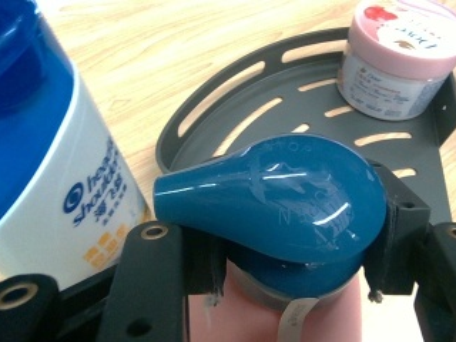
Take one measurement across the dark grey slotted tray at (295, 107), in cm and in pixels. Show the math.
True size ≈ 21.8 cm
Opposite edges: (198, 89), (448, 136)
Apparent size = √((448 - 198)² + (136 - 89)²) = 254 px
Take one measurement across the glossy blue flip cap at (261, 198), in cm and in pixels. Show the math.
True size ≈ 5.6 cm
Opposite edges: (154, 198), (385, 198)
Apparent size = 385 - 154 = 231 px
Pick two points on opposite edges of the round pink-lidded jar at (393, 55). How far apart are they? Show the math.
True size ≈ 8.3 cm
Opposite edges: (348, 40), (447, 73)
Apparent size = √((447 - 348)² + (73 - 40)²) = 104 px
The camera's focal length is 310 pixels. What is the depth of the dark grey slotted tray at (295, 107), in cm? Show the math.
Distance from the camera = focal length × true size / apparent size = 310 × 21.8 / 254 = 26.6 cm
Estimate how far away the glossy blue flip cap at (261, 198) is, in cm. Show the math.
Distance from the camera = focal length × true size / apparent size = 310 × 5.6 / 231 = 7.5 cm
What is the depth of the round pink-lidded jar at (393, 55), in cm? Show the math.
Distance from the camera = focal length × true size / apparent size = 310 × 8.3 / 104 = 24.7 cm
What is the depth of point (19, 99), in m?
0.075
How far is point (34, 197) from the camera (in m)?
0.086
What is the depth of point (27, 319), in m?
0.050
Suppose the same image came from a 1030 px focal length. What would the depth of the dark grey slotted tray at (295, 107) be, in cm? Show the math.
Distance from the camera = focal length × true size / apparent size = 1030 × 21.8 / 254 = 88.4 cm
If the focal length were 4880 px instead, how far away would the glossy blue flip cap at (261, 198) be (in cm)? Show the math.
Distance from the camera = focal length × true size / apparent size = 4880 × 5.6 / 231 = 118.3 cm
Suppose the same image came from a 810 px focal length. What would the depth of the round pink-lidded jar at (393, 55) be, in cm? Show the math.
Distance from the camera = focal length × true size / apparent size = 810 × 8.3 / 104 = 64.6 cm
